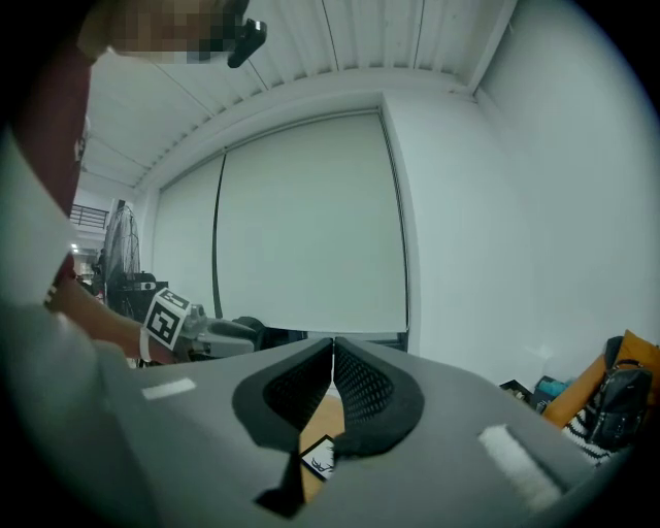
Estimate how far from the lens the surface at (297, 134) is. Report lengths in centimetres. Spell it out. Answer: one hundred twenty-three centimetres
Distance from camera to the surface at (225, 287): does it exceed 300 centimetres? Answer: nope
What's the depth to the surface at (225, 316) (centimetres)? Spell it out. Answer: one hundred thirty-two centimetres
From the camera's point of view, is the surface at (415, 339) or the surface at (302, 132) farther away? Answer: the surface at (302, 132)
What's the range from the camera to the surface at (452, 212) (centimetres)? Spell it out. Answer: seventy-nine centimetres
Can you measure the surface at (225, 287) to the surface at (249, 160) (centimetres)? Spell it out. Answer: one hundred thirty-one centimetres
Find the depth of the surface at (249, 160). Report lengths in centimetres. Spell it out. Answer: one hundred thirty-three centimetres
